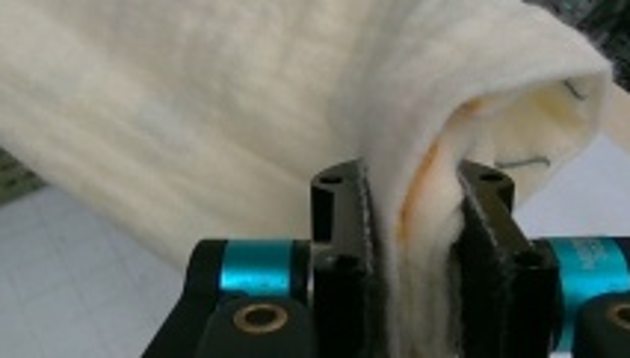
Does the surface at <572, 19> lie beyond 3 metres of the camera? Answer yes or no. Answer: No.
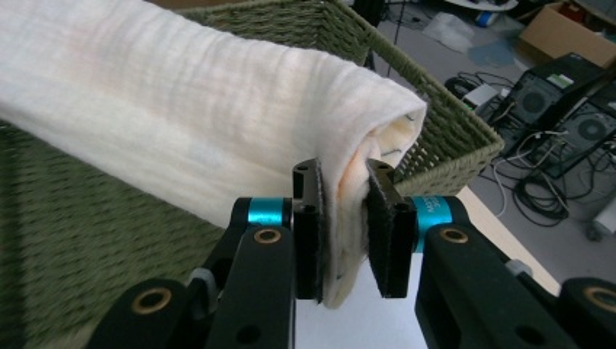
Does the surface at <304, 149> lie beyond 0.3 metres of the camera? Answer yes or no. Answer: No.
